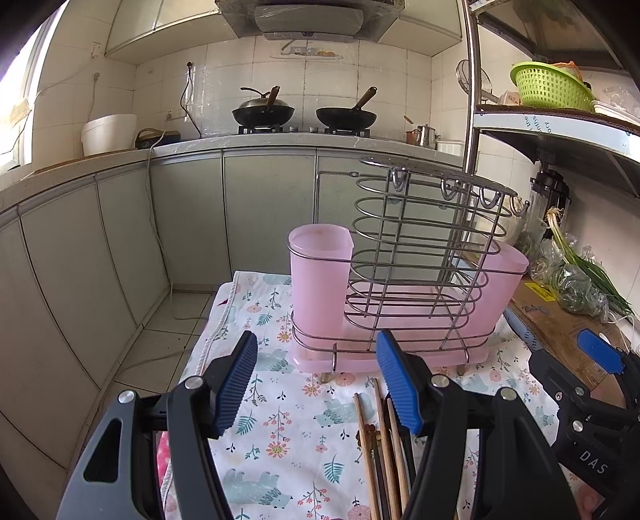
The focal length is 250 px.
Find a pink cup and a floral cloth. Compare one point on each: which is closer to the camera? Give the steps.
Pink cup: pixel (319, 291), depth ≈ 23.2 cm
Floral cloth: pixel (290, 457), depth ≈ 19.1 cm
Comparison: 19.1 < 23.2
Closer: floral cloth
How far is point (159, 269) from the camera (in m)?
1.085
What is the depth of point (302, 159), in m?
0.938
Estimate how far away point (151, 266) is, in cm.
100.2
